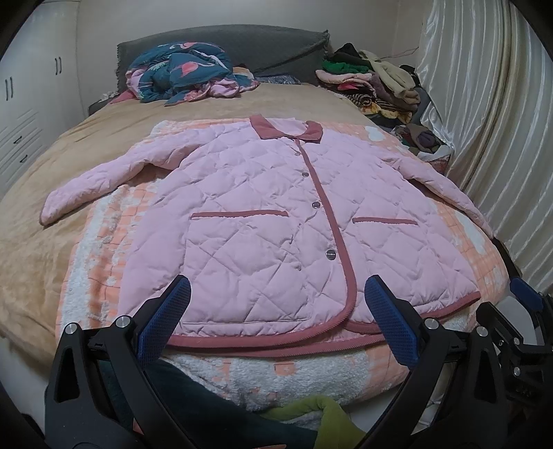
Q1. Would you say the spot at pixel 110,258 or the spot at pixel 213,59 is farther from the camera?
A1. The spot at pixel 213,59

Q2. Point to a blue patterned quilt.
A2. 183,73

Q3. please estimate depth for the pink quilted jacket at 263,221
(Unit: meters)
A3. 0.300 m

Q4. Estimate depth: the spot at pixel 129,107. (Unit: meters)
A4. 1.017 m

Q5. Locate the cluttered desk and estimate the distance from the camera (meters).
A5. This photo doesn't show any cluttered desk.

